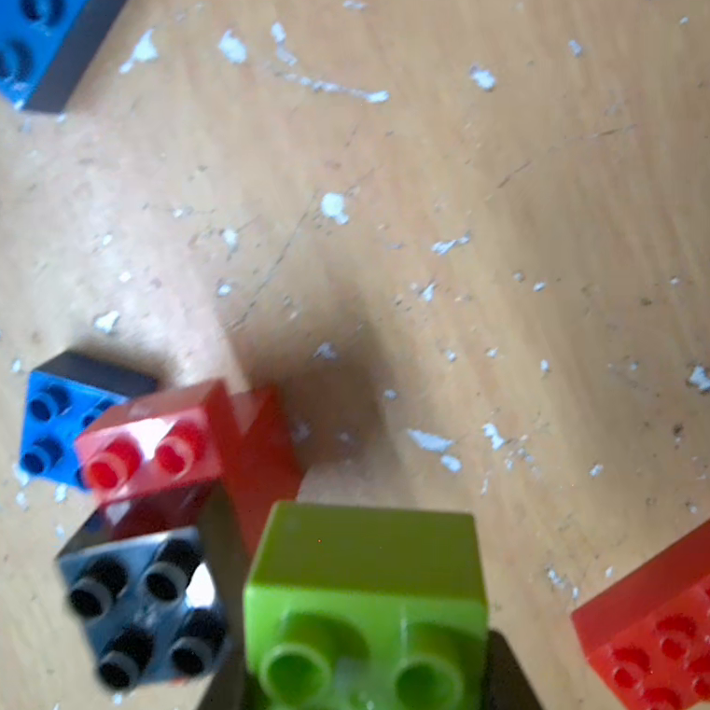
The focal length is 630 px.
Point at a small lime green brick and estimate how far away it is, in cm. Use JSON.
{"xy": [365, 591], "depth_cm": 8.1}
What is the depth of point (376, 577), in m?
0.084
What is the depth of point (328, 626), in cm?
8.1
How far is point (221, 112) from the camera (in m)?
0.176
